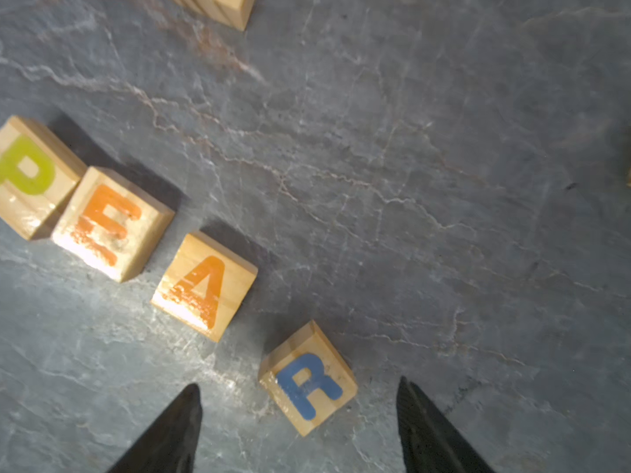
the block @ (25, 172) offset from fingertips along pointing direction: 3.9 centimetres.
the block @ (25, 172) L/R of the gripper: Left.
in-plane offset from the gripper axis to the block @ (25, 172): 9.7 centimetres left, 6.0 centimetres up.
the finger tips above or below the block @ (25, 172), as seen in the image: Below.
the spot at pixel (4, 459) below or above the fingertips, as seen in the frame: Below.
